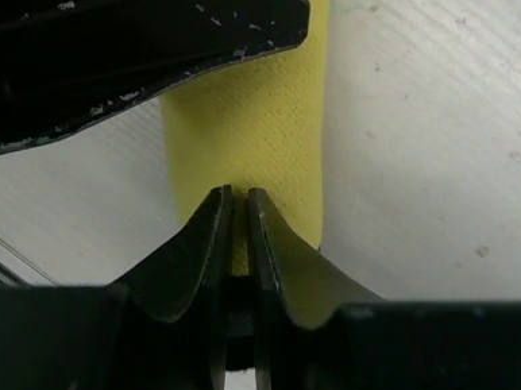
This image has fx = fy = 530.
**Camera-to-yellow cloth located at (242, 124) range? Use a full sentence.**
The z-distance from the camera to the yellow cloth is 0.154 m.

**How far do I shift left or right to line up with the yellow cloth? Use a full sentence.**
The side-to-side move that centers the gripper on the yellow cloth is 0.001 m to the right.

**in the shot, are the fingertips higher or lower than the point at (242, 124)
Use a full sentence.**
In the shot, the fingertips appear lower than the point at (242, 124).

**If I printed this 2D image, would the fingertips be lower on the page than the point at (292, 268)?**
No.

